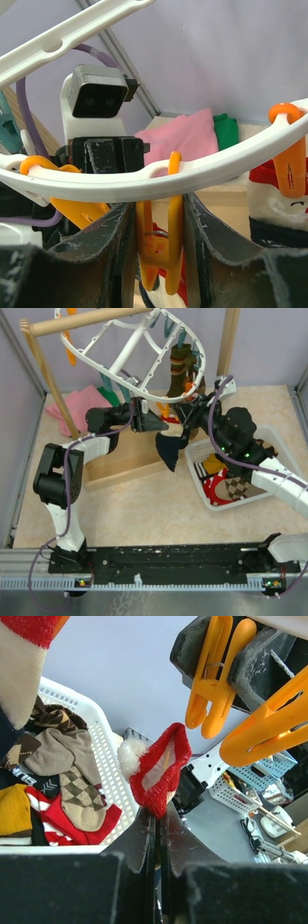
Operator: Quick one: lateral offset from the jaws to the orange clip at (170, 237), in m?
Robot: right by 0.004
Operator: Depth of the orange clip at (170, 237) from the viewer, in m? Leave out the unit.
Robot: 0.121
